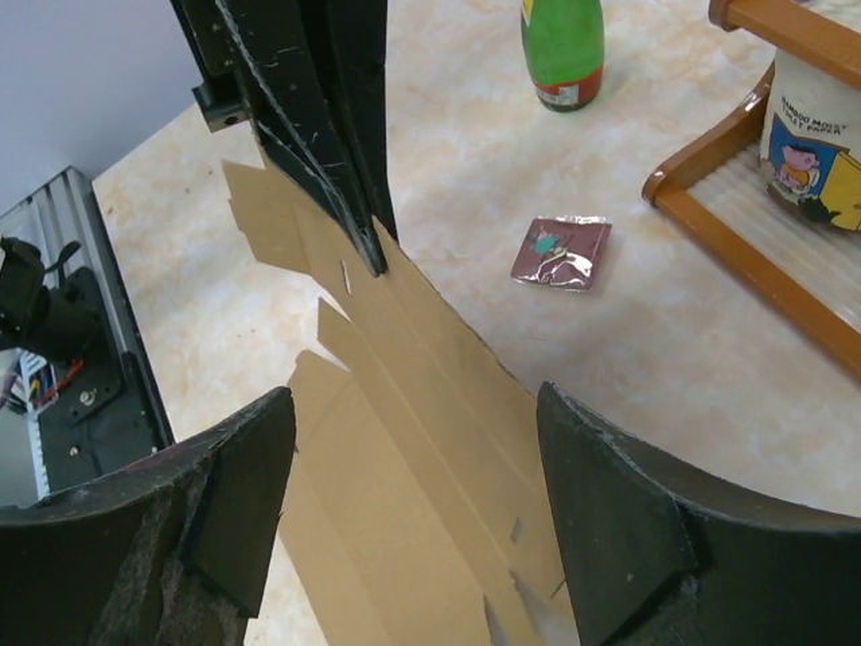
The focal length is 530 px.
If the cardboard near (417,505) were picked up and set down at the green bottle, it would have traveled across the image to the right.
The answer for where the green bottle is vertically in the image relative to the cardboard near (417,505) is up.
